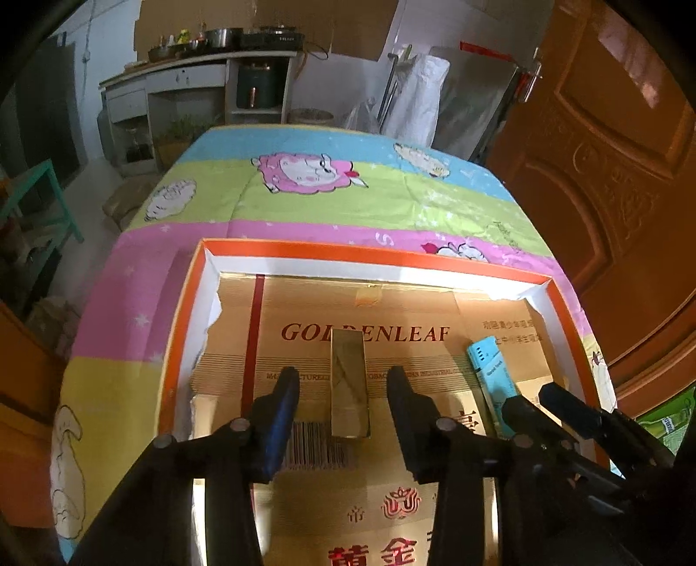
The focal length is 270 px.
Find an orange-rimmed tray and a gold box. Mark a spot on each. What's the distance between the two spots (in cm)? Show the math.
Orange-rimmed tray: at (370, 253), depth ≈ 16.9 cm
Gold box: at (348, 383), depth ≈ 12.5 cm
Gap across the image ≈ 7.2 cm
Depth gap = 16.9 - 12.5 = 4.4 cm
Total distance = sqrt(gap across the image^2 + depth gap^2) = sqrt(7.2^2 + 4.4^2) = 8.4 cm
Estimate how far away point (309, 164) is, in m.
0.28
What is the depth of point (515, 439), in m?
0.06
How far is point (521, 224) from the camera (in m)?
0.33
